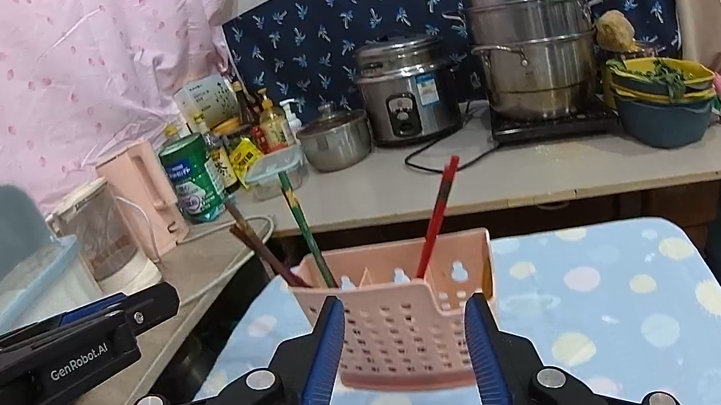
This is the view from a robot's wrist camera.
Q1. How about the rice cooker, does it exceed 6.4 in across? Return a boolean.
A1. true

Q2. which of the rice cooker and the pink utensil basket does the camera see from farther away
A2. Farther: the rice cooker

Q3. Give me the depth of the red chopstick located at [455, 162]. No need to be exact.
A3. Around 12 in.

